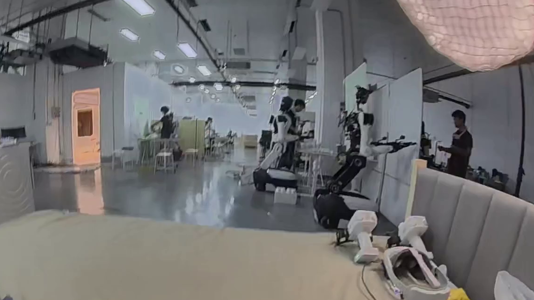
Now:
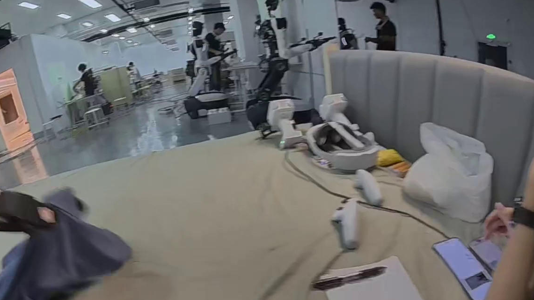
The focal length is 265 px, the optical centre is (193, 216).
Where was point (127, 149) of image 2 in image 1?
[186, 202]
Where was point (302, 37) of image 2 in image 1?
[383, 136]
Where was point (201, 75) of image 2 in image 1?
[276, 150]
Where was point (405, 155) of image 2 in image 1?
[472, 297]
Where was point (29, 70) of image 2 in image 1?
[114, 95]
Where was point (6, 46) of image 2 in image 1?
[100, 66]
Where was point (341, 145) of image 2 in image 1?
[415, 274]
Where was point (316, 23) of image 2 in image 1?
[400, 125]
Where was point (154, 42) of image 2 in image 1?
[235, 103]
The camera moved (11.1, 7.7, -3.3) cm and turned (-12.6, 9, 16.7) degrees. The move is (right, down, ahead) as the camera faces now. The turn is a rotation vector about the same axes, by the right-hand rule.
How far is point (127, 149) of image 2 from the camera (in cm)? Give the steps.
Match in image 1: (186, 202)
Lens distortion: small
Without the rotation = (186, 202) rotated by (12.6, -9, -16.7) degrees = (130, 151)
Parallax in x = 130 − 127 = 3 px, too small to triangulate
Estimated depth ≈ 338.0 cm
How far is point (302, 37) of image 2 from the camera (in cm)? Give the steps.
Match in image 1: (383, 136)
Lens distortion: too large to triangulate
Estimated depth ≈ 279.8 cm
